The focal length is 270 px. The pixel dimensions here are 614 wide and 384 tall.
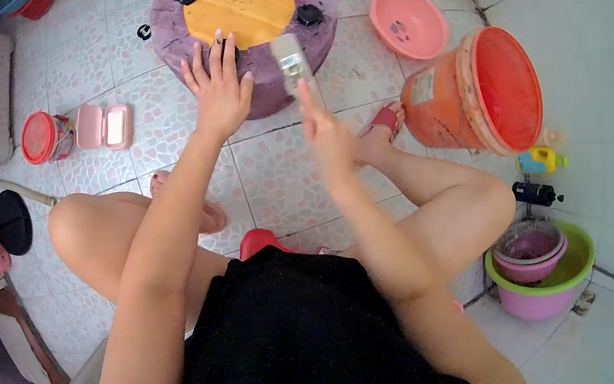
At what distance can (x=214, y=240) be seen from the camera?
73.6 cm

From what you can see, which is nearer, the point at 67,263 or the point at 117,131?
the point at 67,263

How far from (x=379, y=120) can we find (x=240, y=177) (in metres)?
0.43

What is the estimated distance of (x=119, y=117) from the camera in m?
0.61

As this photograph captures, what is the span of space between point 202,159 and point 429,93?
0.60 meters

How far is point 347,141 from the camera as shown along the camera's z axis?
0.38 metres

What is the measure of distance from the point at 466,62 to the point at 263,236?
0.67m

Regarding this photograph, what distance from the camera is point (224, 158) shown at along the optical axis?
2.380 ft

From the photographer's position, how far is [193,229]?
12.15 inches

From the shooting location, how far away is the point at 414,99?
70.9cm

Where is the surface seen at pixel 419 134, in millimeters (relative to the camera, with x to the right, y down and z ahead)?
(354, -172, 783)

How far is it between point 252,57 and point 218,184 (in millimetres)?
420

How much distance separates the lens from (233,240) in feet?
2.46

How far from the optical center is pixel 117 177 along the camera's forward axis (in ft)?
2.14

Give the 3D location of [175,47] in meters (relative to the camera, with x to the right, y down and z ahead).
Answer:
(-0.208, -0.235, 0.357)

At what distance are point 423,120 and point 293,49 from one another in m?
0.48

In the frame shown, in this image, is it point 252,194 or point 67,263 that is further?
point 252,194

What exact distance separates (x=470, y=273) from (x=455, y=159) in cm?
46.7

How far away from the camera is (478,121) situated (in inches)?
18.99

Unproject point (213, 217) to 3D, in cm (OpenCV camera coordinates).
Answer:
(-24.5, 6.8, 68.4)
